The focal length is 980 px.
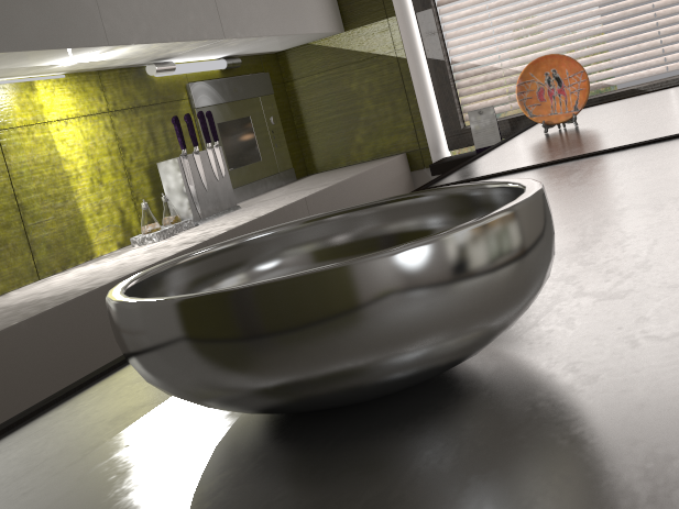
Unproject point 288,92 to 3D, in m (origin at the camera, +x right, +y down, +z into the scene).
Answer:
(-0.22, -0.70, 4.18)

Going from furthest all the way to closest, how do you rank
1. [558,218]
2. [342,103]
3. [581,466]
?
[342,103] > [558,218] > [581,466]

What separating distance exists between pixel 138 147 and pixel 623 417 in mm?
2742

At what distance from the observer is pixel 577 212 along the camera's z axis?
117 cm

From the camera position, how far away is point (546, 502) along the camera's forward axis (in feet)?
1.41

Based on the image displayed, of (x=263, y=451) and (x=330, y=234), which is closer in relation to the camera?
(x=263, y=451)

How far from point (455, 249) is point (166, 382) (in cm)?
20

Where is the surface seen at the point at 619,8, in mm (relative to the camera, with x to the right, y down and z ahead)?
(1077, -953, 3803)

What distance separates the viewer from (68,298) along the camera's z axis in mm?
2005

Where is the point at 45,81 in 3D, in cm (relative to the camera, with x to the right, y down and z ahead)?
(-84, -49, 273)

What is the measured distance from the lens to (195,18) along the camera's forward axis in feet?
9.51

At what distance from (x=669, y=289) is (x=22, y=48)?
1.79 metres

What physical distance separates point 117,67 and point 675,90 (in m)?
1.68

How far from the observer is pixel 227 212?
3.22m

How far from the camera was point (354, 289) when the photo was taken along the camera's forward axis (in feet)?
1.76

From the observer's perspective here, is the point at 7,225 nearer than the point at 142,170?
Yes

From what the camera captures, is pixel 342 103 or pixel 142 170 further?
pixel 342 103

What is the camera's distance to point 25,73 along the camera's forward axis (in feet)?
8.40

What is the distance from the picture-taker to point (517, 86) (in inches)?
99.7

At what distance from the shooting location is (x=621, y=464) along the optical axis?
451 millimetres

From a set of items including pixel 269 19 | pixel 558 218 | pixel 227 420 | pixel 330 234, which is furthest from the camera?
pixel 269 19

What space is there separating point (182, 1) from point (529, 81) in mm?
1051

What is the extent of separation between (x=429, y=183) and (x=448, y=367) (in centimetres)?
136
